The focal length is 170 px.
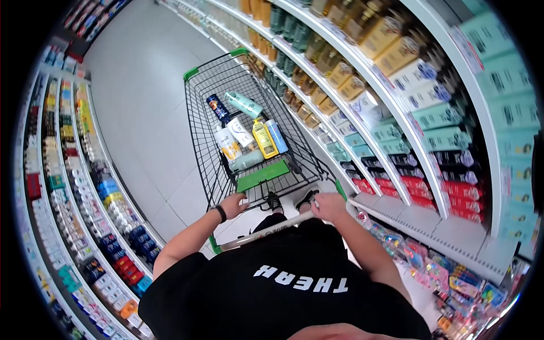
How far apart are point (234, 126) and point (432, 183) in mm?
1060

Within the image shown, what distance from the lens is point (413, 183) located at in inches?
27.16

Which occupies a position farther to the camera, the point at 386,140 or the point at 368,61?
the point at 386,140

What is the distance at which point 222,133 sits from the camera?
976mm

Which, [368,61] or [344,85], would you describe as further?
[344,85]

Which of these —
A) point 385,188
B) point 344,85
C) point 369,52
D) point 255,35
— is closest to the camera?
point 369,52

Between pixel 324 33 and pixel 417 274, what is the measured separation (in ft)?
4.21

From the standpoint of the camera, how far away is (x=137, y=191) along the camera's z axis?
147.4 cm

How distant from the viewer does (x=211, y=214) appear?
503 millimetres

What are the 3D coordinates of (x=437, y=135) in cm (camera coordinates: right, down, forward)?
(50.7, -12.3, 37.4)

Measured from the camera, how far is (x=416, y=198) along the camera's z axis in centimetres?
73.6

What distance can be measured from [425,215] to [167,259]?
1087mm

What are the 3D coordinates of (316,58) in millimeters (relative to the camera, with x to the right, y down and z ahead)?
(162, -517, 645)

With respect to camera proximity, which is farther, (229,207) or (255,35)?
(255,35)

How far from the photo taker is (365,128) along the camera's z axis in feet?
2.47

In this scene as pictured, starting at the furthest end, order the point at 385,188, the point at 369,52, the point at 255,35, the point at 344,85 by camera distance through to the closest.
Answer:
the point at 385,188
the point at 255,35
the point at 344,85
the point at 369,52

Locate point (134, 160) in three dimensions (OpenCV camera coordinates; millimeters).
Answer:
(-1683, -148, 1465)

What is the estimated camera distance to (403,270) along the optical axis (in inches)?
32.91

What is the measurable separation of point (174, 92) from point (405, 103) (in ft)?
6.45

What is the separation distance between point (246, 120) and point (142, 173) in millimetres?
1424

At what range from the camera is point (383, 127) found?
25.71 inches

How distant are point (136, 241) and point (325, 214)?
1.68 metres

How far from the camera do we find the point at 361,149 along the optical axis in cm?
97.2
